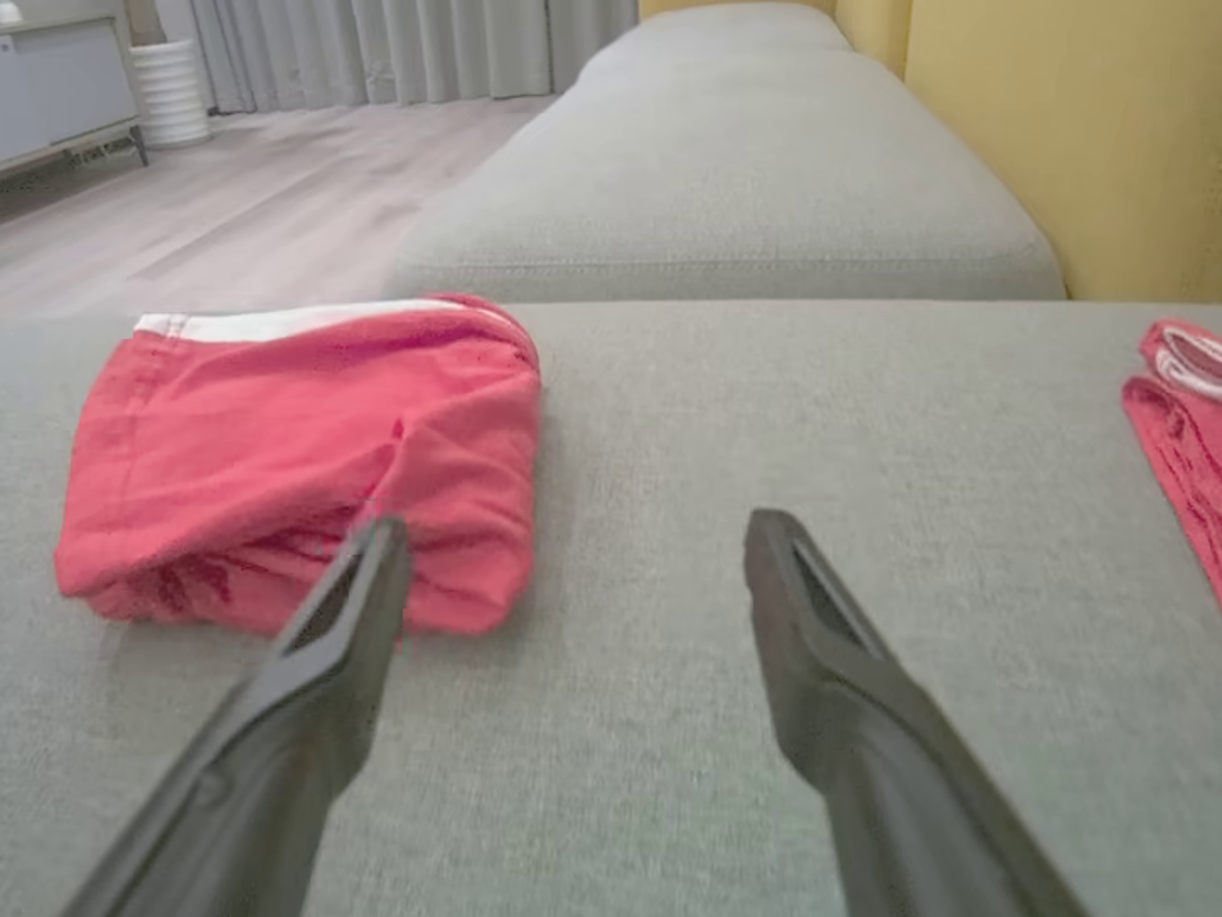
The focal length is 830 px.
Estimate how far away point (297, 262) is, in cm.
187.9
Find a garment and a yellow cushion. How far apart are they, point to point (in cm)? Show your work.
Garment: at (284, 425), depth ≈ 27.8 cm
Yellow cushion: at (875, 7), depth ≈ 166.8 cm
Gap across the image ≈ 117.9 cm
Depth gap = 166.8 − 27.8 = 139.0 cm
Distance = √(gap across the image² + depth gap²) = √(117.9² + 139.0²) = 182.3 cm
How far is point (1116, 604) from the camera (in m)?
0.232
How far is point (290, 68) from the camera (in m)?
3.858
